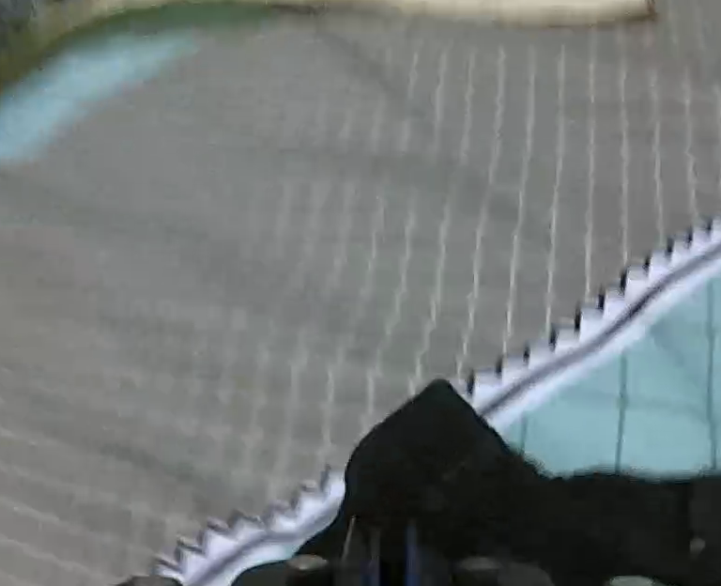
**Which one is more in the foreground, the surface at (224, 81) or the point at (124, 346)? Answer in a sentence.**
The closer one is the point at (124, 346).

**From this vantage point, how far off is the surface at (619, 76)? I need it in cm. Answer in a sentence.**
It's 27.7cm away.

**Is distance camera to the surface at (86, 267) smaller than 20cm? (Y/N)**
N.

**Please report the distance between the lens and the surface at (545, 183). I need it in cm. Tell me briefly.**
24.8cm.

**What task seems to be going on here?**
Possibly handling or arranging fabric

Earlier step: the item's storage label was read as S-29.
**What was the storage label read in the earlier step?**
S-29

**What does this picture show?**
A blurry close-up shows a gray fabric with thin pale lines, a light blue area with a white zigzag-edged border, and a dark object at the bottom.

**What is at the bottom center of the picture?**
It is a black object with a raised, rounded point, possibly part of the gripper or something dark in front of it.

